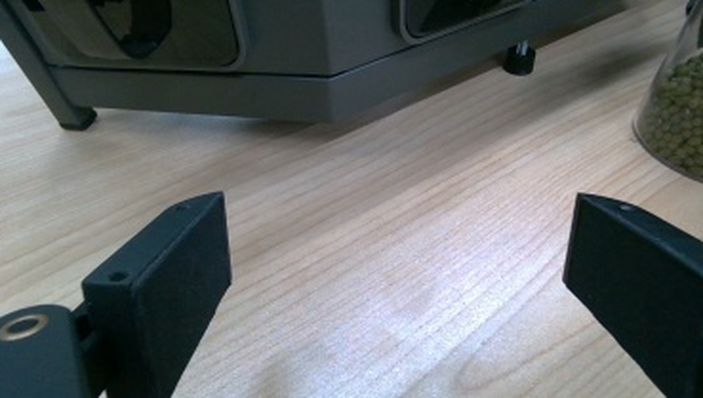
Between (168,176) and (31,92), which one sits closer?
(168,176)

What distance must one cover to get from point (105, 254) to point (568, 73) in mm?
316

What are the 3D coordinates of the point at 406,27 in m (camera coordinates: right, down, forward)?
(0.028, -0.086, 0.204)

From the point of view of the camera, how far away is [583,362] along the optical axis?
155 millimetres

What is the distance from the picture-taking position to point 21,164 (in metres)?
0.240

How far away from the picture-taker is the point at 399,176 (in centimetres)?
22.8

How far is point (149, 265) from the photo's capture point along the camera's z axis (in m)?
0.070

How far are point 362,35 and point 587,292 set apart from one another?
15.4 cm

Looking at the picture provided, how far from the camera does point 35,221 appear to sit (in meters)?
0.209

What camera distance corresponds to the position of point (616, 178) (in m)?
0.223

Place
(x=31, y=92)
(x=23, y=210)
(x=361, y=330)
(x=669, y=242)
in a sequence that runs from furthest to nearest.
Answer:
(x=31, y=92)
(x=23, y=210)
(x=361, y=330)
(x=669, y=242)

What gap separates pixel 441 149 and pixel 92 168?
0.657ft

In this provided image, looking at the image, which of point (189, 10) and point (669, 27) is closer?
point (189, 10)

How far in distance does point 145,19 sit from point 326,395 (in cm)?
17.3

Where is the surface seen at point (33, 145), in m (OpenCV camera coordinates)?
(-0.192, -0.032, 0.252)

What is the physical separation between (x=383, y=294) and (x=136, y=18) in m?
0.159

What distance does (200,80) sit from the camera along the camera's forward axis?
21.6 centimetres

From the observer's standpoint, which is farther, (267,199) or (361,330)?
(267,199)

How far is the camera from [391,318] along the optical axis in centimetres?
17.0

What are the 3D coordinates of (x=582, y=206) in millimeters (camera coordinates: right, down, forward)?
(52, 2, 92)

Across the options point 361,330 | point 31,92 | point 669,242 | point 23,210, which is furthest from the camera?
point 31,92

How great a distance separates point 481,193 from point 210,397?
0.511 ft

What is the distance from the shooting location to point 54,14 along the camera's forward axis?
16.3 centimetres
